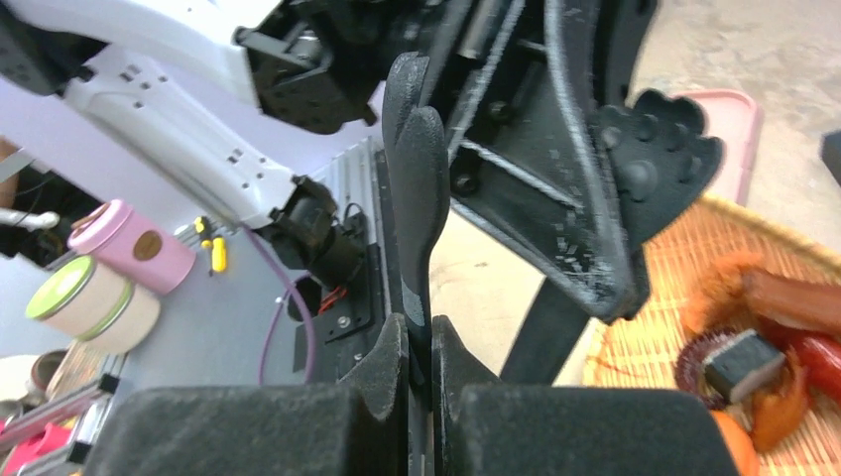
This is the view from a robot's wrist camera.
Input: Measured from the camera, what are the coordinates of the food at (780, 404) along x forward, y left, z up? Please use centimeters.
Output: 25.2, -20.8, -9.5
